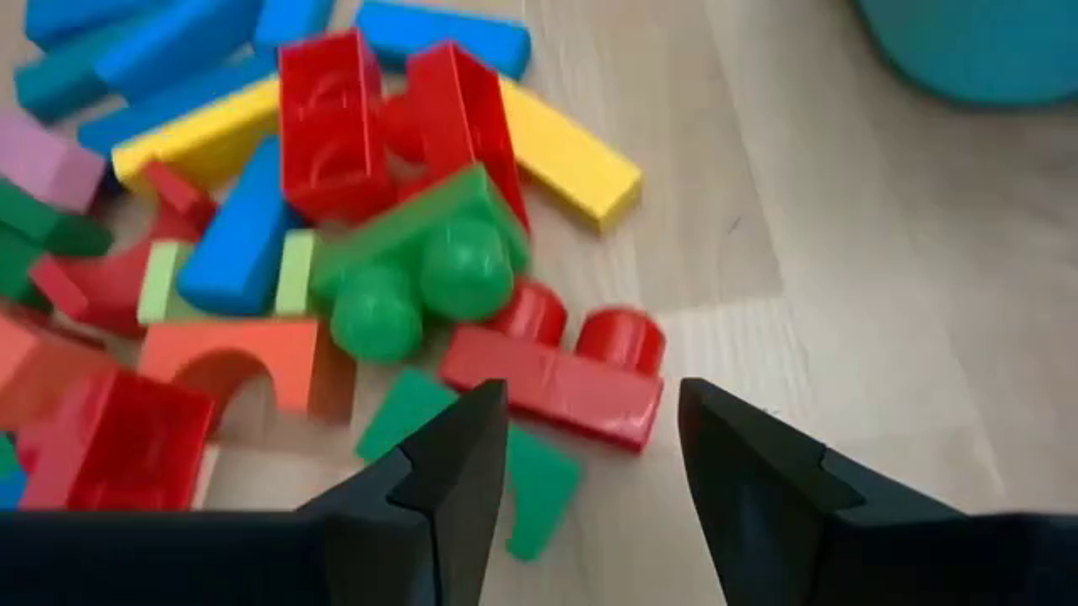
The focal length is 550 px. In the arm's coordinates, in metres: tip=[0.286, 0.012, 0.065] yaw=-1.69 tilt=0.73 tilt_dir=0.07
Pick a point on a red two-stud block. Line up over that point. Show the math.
Red two-stud block: at (556, 366)
Where the gripper would land: (606, 427)
Error right in the picture ~ -0.013 m
Error up in the picture ~ 0.017 m
Picture right, in the arm's axes = (cos(yaw), sin(yaw)) = (cos(-1.69), sin(-1.69)) = (-0.119, -0.993)
Picture up, in the arm's axes = (-sin(yaw), cos(yaw)) = (0.993, -0.119)
Move = error right * picture right + error up * picture up = -0.013 * (-0.119, -0.993) + 0.017 * (0.993, -0.119) = (0.018, 0.011) m
Target = tip + move = (0.286, 0.012) + (0.018, 0.011) = (0.304, 0.023) m
Distance to move = sqrt(0.018**2 + 0.011**2) = 0.021 m
Lined up before the move (within 0.02 m)? 0.021 >= 0.02, so no
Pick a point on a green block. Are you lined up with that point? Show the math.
Green block: at (420, 268)
Where the gripper would land: (606, 427)
Error right in the picture ~ -0.053 m
Error up in the picture ~ 0.047 m
Picture right, in the arm's axes = (cos(yaw), sin(yaw)) = (cos(-1.69), sin(-1.69)) = (-0.119, -0.993)
Picture up, in the arm's axes = (-sin(yaw), cos(yaw)) = (0.993, -0.119)
Move = error right * picture right + error up * picture up = -0.053 * (-0.119, -0.993) + 0.047 * (0.993, -0.119) = (0.053, 0.047) m
Target = tip + move = (0.286, 0.012) + (0.053, 0.047) = (0.339, 0.059) m
Distance to move = sqrt(0.053**2 + 0.047**2) = 0.071 m
Lined up (within 0.02 m)? 0.071 >= 0.02, so no
